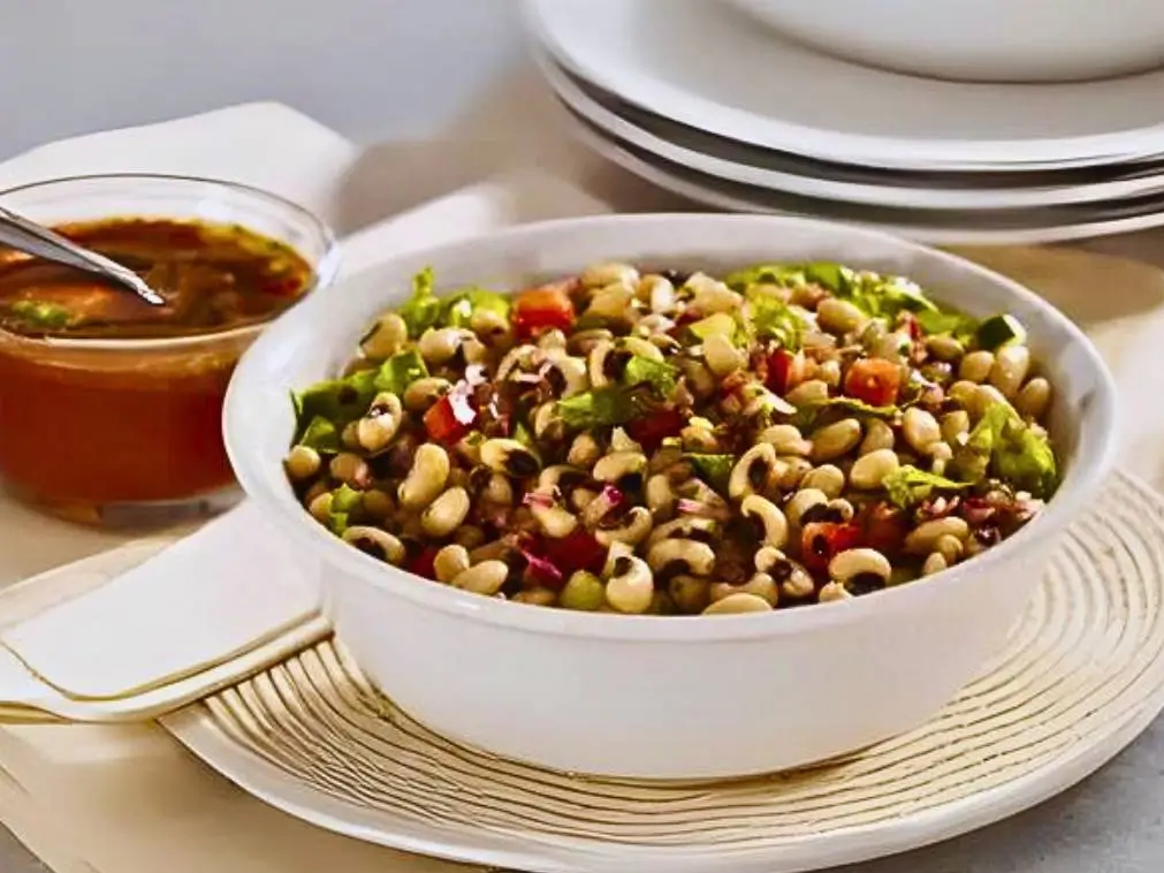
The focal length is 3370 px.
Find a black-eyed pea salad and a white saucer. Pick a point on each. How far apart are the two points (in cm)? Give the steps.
Black-eyed pea salad: pixel (676, 440), depth: about 79.0 cm
White saucer: pixel (752, 822), depth: about 74.3 cm
Offset across the image: about 8.6 cm
Depth offset = 79.0 - 74.3 = 4.7 cm
Straight-line distance = sqrt(offset across the image^2 + depth offset^2) = sqrt(8.6^2 + 4.7^2) = 9.8 cm
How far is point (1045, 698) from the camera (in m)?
0.785
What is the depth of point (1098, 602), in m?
0.826
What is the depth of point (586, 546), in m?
0.766
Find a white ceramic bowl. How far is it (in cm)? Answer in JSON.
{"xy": [654, 657], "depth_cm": 72.1}
